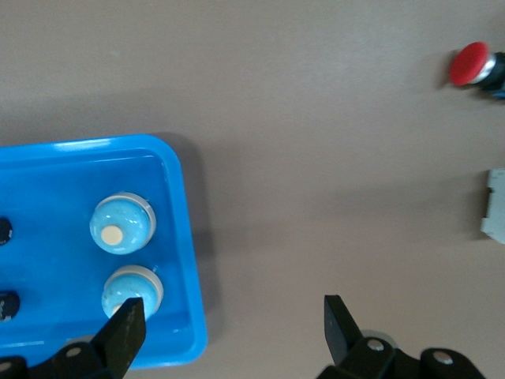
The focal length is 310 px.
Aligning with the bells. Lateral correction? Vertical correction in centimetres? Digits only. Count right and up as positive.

-11.9, 1.1

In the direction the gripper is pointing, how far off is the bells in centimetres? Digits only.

13.8

